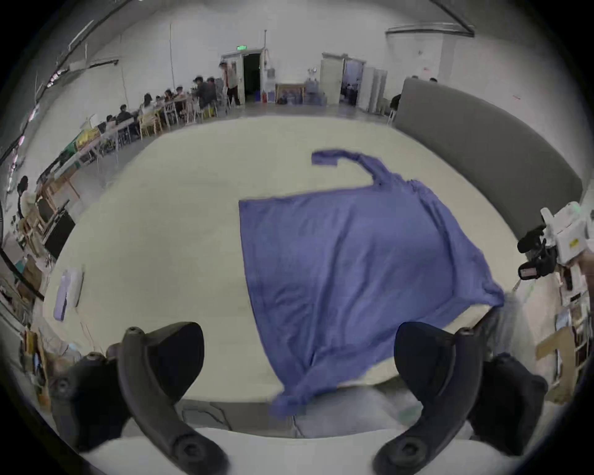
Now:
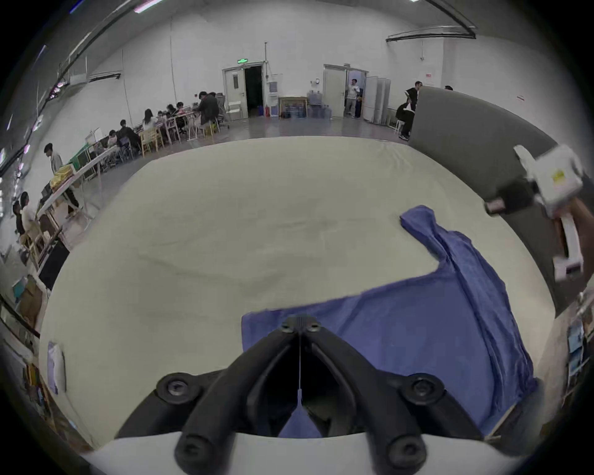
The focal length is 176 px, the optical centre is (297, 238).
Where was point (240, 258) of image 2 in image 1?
[266, 177]
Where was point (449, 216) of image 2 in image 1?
[416, 171]
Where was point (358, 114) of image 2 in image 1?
[353, 103]
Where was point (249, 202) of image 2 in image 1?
[266, 153]
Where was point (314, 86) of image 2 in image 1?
[311, 74]
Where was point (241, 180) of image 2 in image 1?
[257, 142]
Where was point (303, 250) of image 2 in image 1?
[307, 174]
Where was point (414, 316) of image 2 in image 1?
[381, 208]
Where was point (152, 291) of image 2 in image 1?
[199, 197]
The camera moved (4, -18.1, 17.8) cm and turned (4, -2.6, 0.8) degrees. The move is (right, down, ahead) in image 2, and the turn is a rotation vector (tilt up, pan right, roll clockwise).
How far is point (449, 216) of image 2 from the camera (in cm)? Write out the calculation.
Match in image 1: (416, 171)
Lens distortion: too large to triangulate
Estimated depth: about 43.1 cm
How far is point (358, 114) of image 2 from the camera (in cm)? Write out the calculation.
Match in image 1: (353, 103)
Lens distortion: too large to triangulate
Estimated depth: about 581.6 cm
